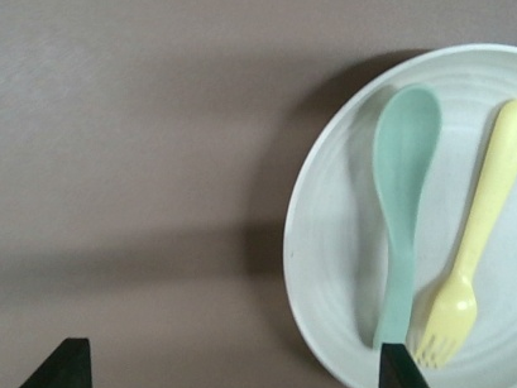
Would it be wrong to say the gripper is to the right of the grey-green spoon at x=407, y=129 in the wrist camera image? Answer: Yes.
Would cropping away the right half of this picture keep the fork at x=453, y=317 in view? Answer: No.
